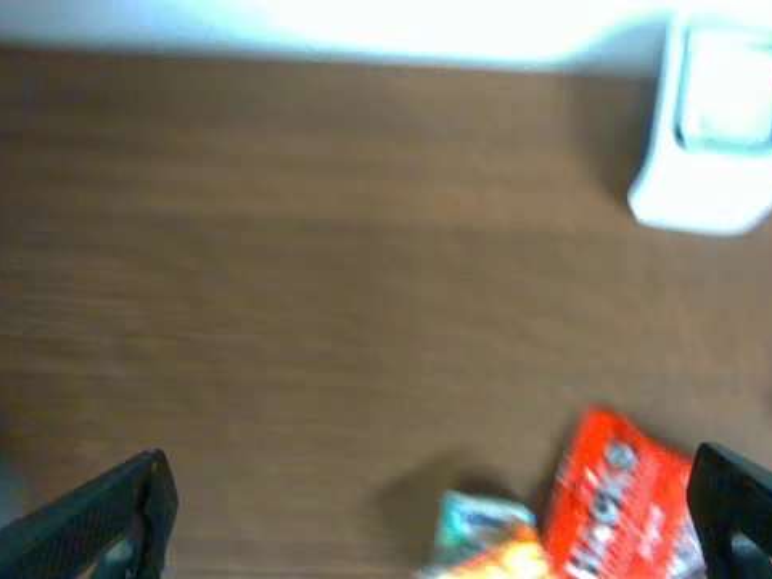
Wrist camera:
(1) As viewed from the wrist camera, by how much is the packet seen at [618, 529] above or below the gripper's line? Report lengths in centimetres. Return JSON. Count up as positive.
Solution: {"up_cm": -20.9}
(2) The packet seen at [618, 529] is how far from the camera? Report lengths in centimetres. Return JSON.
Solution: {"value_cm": 32.9}
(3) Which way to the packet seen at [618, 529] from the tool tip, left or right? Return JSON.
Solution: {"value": "right"}
